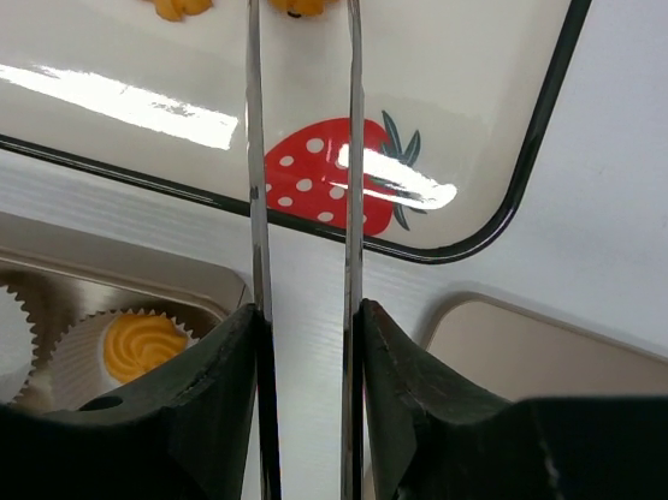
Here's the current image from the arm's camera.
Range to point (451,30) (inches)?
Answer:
The camera is 8.9 inches from point (451,30).
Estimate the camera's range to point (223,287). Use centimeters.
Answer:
Maybe 21.4 centimeters.
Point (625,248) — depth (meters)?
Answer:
It's 0.259 meters away.
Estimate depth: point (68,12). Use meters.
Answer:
Somewhere near 0.208 meters.
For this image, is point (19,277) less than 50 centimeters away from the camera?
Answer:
Yes.
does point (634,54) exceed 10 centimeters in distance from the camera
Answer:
Yes.
